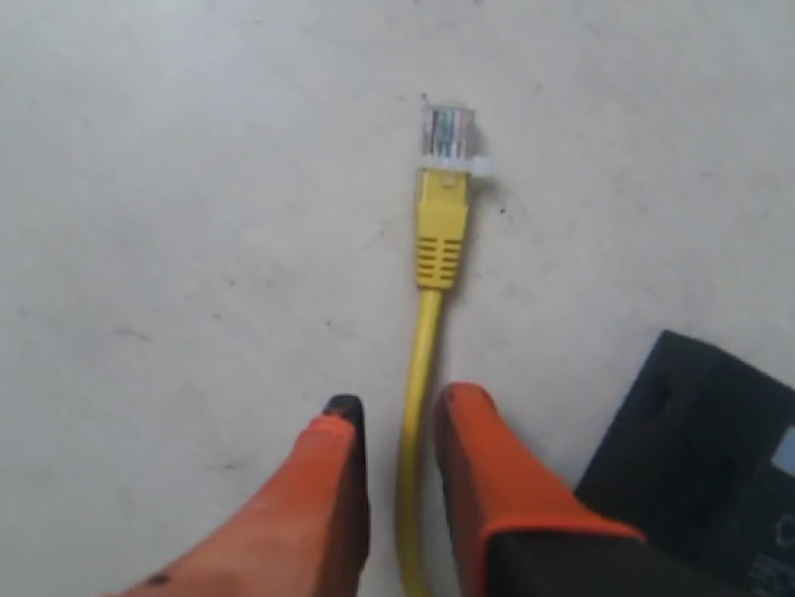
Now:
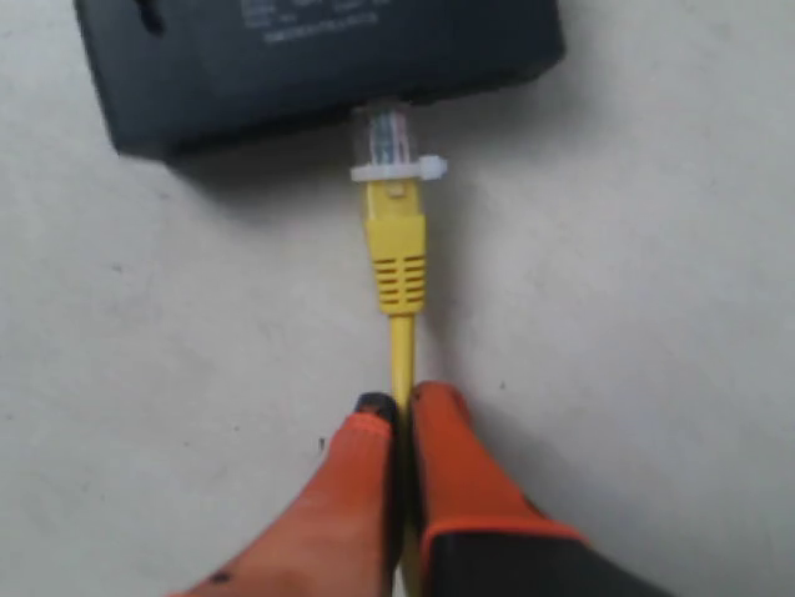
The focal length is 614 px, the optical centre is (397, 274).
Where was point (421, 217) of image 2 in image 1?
moved
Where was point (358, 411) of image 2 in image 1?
on the gripper
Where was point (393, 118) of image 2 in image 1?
moved
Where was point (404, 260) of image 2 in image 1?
moved
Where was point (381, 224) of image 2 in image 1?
moved
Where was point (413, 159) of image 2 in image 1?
moved
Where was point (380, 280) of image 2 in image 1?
moved
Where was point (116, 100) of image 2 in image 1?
out of view
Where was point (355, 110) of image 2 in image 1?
moved
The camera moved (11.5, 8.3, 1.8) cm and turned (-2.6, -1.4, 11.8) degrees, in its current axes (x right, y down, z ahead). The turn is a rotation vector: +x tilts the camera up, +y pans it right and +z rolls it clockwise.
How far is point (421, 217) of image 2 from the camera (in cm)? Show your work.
Match in image 1: it moved, so can't triangulate
Depth ≈ 11.2 cm
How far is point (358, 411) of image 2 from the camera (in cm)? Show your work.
Match in image 1: it moves with the camera, so can't triangulate
Depth ≈ 10.7 cm
